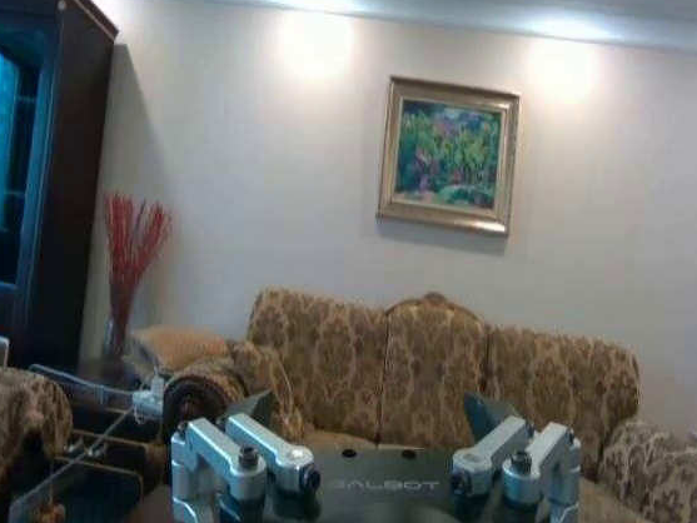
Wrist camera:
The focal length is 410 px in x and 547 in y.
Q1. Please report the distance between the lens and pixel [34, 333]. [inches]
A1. Looks like 86.0 inches.

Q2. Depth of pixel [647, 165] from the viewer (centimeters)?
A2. Close to 235.1 centimeters.

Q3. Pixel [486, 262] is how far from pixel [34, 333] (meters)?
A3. It's about 2.544 meters.

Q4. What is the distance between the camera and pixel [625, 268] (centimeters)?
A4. It's roughly 231.6 centimeters from the lens.

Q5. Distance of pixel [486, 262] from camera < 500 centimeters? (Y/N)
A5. Y

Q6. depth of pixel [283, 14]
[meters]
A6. Pixel [283, 14] sits about 2.570 meters away.

